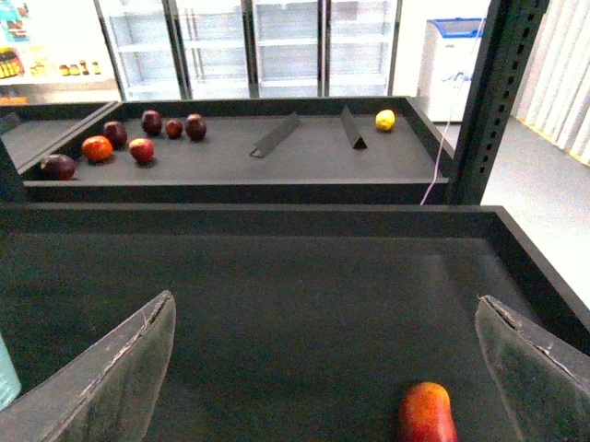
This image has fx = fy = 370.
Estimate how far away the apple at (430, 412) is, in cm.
42.7
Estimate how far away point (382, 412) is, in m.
0.468
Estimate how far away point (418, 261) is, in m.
0.717
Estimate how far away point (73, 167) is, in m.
1.025
